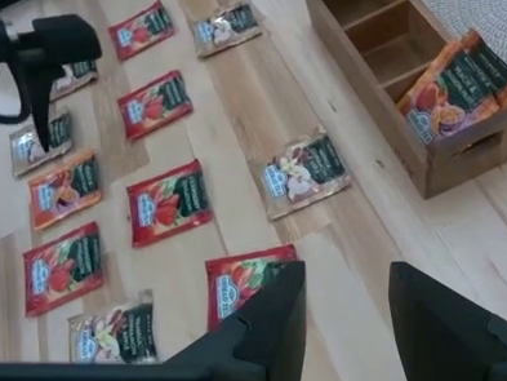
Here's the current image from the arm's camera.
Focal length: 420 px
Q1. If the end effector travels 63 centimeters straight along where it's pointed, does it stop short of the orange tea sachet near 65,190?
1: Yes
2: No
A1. 2

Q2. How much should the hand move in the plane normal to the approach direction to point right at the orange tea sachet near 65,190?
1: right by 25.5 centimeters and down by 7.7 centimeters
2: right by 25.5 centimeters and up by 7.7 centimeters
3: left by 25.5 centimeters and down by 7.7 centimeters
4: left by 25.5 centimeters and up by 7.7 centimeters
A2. 3

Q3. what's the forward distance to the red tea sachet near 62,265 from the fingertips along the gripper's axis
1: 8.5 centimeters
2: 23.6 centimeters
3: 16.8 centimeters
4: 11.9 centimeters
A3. 2

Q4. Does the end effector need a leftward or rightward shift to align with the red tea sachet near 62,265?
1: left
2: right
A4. 1

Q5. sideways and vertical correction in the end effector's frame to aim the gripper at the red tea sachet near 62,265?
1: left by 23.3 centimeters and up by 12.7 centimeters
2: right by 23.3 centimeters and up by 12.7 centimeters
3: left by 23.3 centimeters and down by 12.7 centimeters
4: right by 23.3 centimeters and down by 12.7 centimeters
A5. 3

